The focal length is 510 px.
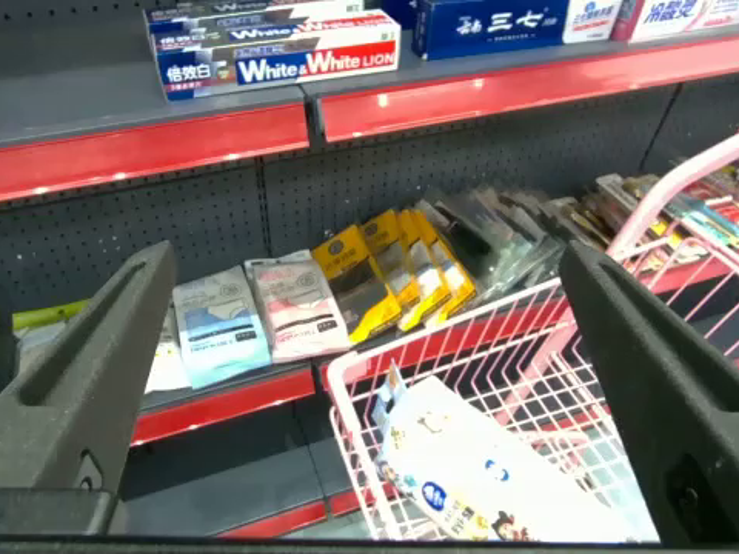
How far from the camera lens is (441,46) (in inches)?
20.40

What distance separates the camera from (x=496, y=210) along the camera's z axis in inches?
37.51

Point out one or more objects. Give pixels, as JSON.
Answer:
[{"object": "pink wire cart", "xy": [699, 170]}]

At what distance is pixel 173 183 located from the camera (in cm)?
74.4

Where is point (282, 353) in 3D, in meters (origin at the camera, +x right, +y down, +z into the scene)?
(-0.128, 0.111, 0.713)

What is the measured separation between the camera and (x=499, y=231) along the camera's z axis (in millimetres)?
900

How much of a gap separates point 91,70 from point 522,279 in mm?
678

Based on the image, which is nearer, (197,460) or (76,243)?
(76,243)

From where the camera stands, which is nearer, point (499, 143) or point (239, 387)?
point (239, 387)

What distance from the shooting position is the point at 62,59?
51.2cm

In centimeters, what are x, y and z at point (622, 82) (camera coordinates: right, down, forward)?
(27.2, -21.1, 57.1)

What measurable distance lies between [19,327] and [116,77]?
49.7 centimetres

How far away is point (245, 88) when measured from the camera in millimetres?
459

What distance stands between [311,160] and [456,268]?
29.1 cm

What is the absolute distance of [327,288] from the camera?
790 millimetres

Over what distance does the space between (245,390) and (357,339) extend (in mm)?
181

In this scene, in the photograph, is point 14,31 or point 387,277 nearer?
point 14,31

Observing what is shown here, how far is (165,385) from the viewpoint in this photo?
68.9cm
